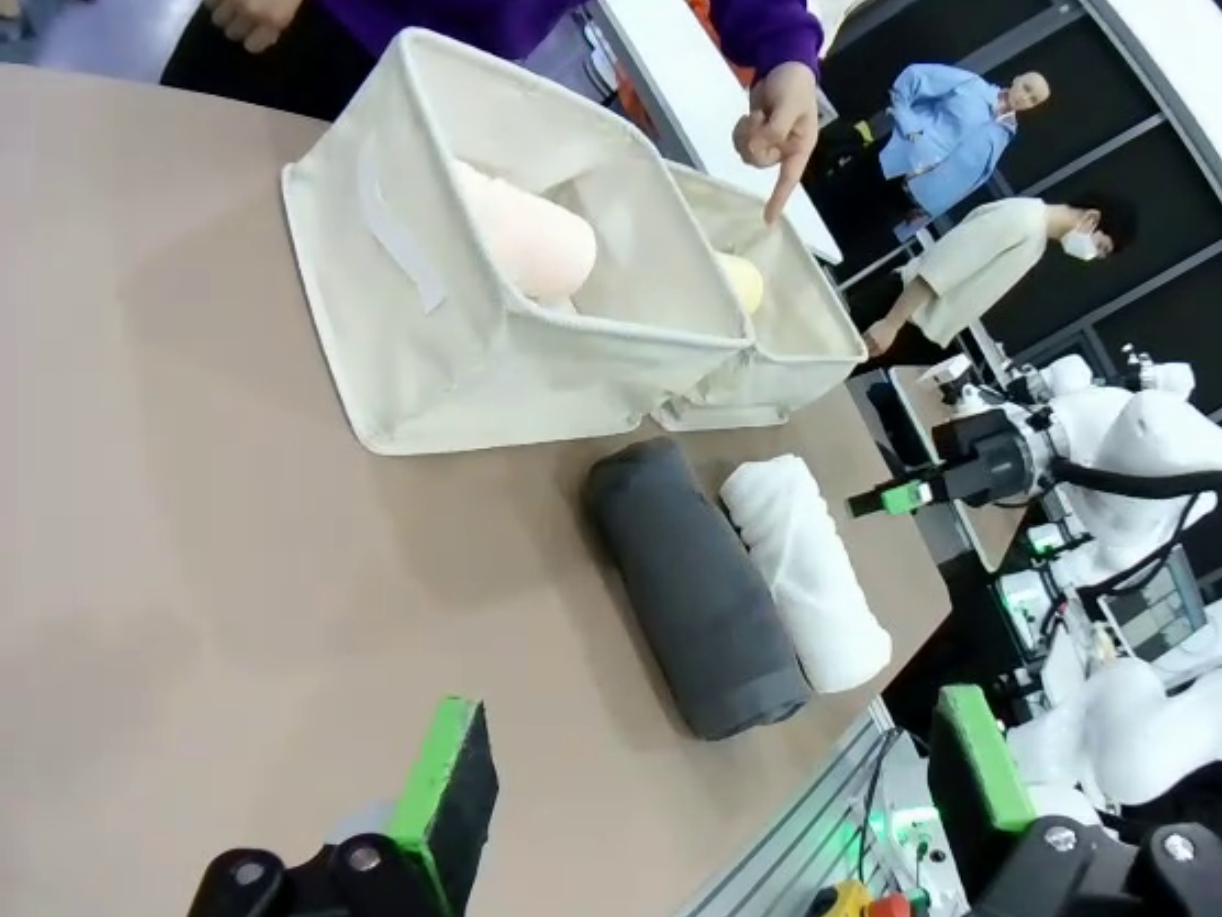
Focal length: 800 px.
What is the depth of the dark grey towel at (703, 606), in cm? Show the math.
Real size: about 19.9 cm
Opposite edges: (628, 447), (759, 724)
Apparent size = sqrt((759 - 628)^2 + (724 - 447)^2) = 306 px
Distance = focal length * real size / apparent size = 800 * 19.9 / 306 = 52.0 cm
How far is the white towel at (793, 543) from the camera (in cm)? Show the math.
Real size: about 20.7 cm
Opposite edges: (754, 462), (860, 682)
Apparent size = sqrt((860 - 754)^2 + (682 - 462)^2) = 244 px
Distance = focal length * real size / apparent size = 800 * 20.7 / 244 = 67.9 cm
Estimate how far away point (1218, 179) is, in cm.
325.0
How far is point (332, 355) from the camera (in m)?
0.42
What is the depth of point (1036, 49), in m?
3.65
